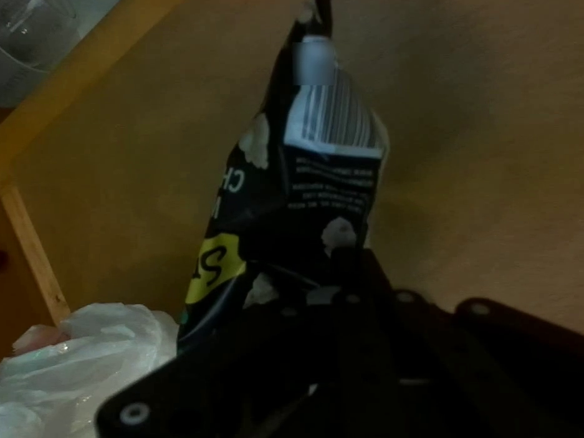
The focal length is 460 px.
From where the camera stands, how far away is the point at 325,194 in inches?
5.71

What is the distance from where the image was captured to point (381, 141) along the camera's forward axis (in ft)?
0.48

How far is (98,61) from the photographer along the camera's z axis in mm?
440

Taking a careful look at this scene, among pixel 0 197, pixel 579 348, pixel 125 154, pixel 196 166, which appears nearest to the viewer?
pixel 579 348

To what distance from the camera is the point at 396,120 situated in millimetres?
325

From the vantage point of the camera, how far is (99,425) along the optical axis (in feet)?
0.26

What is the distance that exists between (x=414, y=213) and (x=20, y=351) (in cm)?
27.6

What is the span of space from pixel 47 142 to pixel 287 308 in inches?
18.38

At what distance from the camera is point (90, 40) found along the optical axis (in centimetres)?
44.0

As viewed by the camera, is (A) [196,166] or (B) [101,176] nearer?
(A) [196,166]

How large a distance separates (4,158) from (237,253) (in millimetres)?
504

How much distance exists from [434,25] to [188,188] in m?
0.24

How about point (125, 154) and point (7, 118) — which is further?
point (7, 118)

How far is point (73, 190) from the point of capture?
0.48m

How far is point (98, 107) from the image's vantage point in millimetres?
448

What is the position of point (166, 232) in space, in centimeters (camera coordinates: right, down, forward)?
(-12.0, 1.3, 43.3)

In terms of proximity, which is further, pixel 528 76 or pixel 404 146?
pixel 404 146

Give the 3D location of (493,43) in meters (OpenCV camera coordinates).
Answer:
(0.126, -0.110, 0.293)

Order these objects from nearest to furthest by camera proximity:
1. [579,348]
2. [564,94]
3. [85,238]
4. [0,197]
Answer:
[579,348], [564,94], [85,238], [0,197]

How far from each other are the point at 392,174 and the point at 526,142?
8.5cm

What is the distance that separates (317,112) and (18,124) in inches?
19.27

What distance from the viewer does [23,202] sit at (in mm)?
524

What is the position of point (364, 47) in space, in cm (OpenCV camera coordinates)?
(5.1, -12.1, 32.6)
